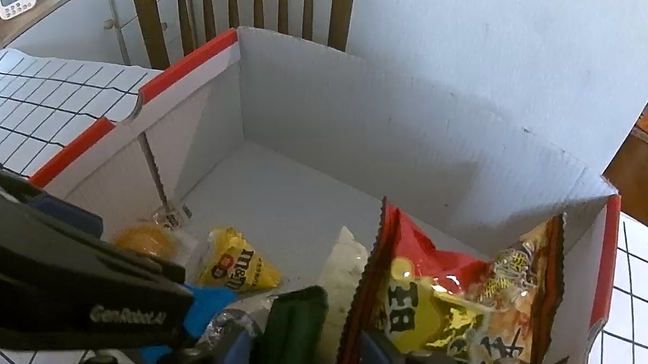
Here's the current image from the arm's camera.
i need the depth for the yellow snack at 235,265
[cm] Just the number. 23
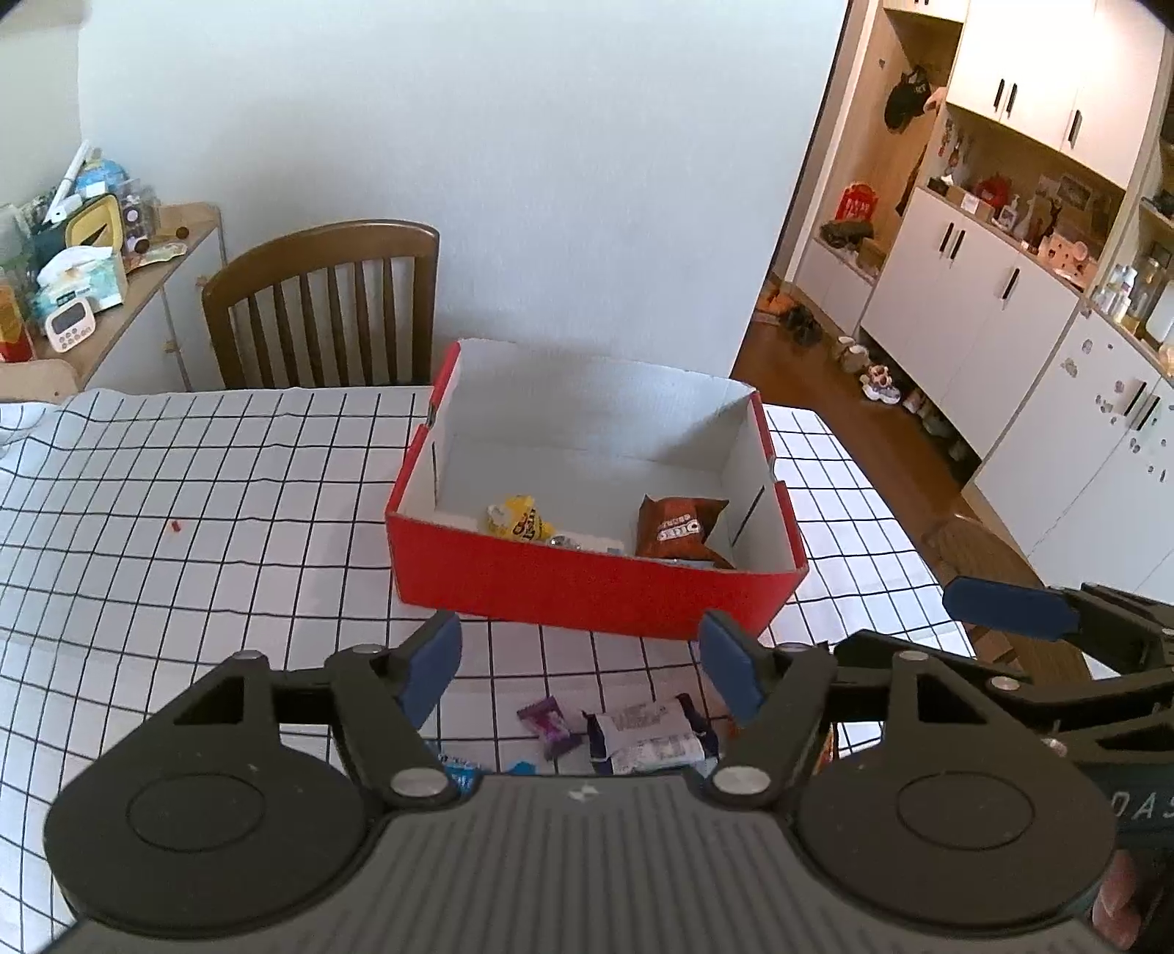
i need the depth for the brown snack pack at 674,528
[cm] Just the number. 43
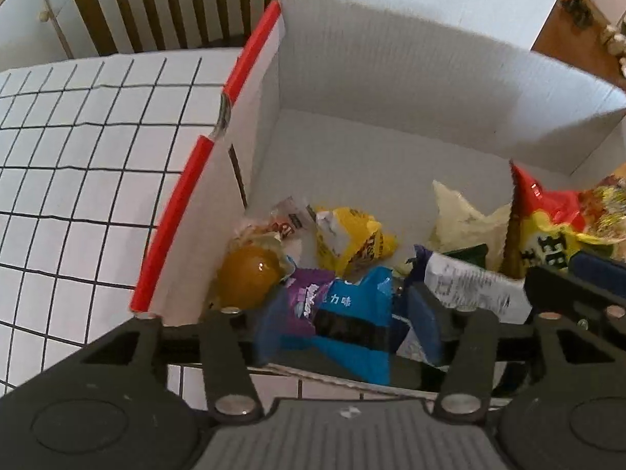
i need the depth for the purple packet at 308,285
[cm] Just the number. 20
